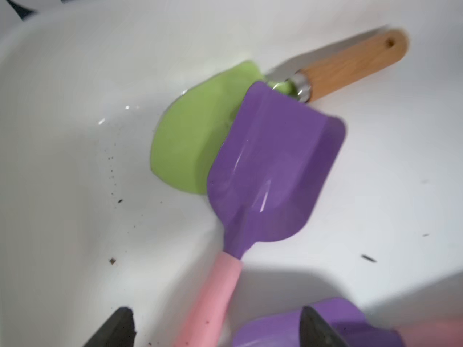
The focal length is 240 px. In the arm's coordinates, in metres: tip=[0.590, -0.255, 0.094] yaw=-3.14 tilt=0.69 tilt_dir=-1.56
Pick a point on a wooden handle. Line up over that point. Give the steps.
Wooden handle: at (340, 70)
Spot straight below the gripper: (211, 300)
Offset right in the picture ≈ 0.084 m
Offset up in the picture ≈ 0.131 m
Picture right, in the arm's axes = (cos(yaw), sin(yaw)) = (cos(-3.14), sin(-3.14)) = (-1.000, -0.002)
Picture up, in the arm's axes = (-sin(yaw), cos(yaw)) = (0.002, -1.000)
Move = offset right × picture right + offset up × picture up = 0.084 × (-1.000, -0.002) + 0.131 × (0.002, -1.000) = (-0.084, -0.131) m
Goal = tip + move = (0.590, -0.255) + (-0.084, -0.131) = (0.506, -0.386) m
Distance to move = √((-0.084)² + (-0.131)²) = 0.156 m
Lined up before moving (within 0.02 m)? 0.156 ≥ 0.02, so no
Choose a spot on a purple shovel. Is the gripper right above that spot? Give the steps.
Purple shovel: at (280, 148)
Spot straight below the gripper: (211, 300)
Offset right in the picture ≈ 0.040 m
Offset up in the picture ≈ 0.078 m
Picture right, in the arm's axes = (cos(yaw), sin(yaw)) = (cos(-3.14), sin(-3.14)) = (-1.000, -0.002)
Picture up, in the arm's axes = (-sin(yaw), cos(yaw)) = (0.002, -1.000)
Move = offset right × picture right + offset up × picture up = 0.040 × (-1.000, -0.002) + 0.078 × (0.002, -1.000) = (-0.040, -0.078) m
Goal = tip + move = (0.590, -0.255) + (-0.040, -0.078) = (0.550, -0.333) m
Distance to move = √((-0.040)² + (-0.078)²) = 0.088 m
Lined up (within 0.02 m)? 0.088 ≥ 0.02, so no
